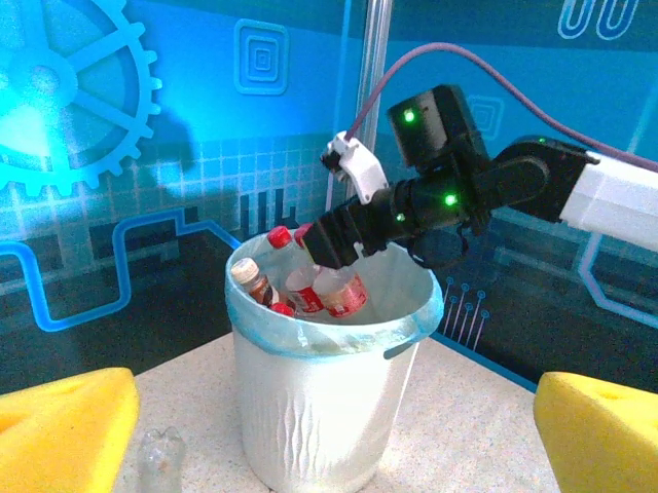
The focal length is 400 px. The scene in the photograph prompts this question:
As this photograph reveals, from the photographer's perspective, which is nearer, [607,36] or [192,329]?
[607,36]

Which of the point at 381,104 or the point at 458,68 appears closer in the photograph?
the point at 458,68

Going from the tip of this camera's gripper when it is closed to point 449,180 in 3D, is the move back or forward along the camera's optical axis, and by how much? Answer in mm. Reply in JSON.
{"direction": "forward", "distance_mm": 270}

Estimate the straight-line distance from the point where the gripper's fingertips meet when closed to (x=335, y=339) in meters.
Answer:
0.304

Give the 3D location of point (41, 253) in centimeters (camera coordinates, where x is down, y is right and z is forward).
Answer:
(1.0, -39.0, 53.8)

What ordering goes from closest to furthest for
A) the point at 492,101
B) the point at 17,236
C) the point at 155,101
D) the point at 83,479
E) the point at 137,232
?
1. the point at 83,479
2. the point at 17,236
3. the point at 155,101
4. the point at 137,232
5. the point at 492,101

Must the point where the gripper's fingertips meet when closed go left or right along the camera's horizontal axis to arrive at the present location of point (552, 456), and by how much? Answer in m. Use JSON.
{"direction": "right", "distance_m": 0.048}

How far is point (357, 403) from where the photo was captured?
0.448 metres

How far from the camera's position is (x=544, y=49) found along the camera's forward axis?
64.7cm

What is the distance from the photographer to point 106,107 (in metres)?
0.537

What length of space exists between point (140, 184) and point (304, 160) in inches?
13.50

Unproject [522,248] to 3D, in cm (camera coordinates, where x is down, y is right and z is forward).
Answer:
(0.4, 36.6, 75.2)

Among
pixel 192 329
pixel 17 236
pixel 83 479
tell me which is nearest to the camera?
pixel 83 479

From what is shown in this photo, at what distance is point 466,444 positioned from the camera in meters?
0.638

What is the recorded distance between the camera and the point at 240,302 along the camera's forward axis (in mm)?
425

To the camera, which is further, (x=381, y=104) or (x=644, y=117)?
(x=381, y=104)

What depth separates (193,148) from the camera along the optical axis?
0.650m

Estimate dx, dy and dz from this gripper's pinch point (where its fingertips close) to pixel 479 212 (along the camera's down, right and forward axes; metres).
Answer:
(-0.065, 0.135, 0.269)

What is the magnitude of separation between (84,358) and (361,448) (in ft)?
1.489

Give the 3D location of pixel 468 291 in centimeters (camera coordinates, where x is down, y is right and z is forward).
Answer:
(9.7, 29.8, 85.4)

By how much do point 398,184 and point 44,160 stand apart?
0.447m

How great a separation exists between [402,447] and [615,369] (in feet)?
1.328

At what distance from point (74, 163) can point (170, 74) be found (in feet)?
0.611

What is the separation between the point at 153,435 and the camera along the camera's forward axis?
1.777 ft

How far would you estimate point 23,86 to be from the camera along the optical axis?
467mm

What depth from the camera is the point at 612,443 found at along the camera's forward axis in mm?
68

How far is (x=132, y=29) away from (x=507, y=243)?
715 mm
